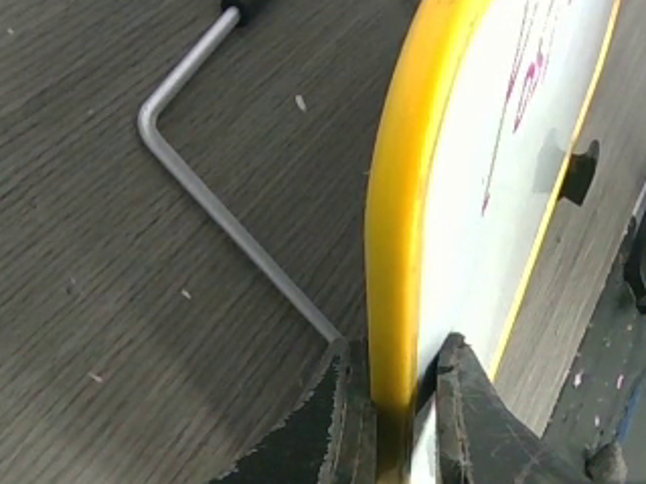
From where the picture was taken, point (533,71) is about 14.2 centimeters away.
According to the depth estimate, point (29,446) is 18.7 centimeters from the camera.
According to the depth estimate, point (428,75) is 8.6 centimeters from the camera.
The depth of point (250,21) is 25.2 centimeters.
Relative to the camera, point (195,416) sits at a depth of 22.0 centimeters.
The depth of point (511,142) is 14.5 centimeters.
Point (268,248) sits 24.8 centimeters from the camera.
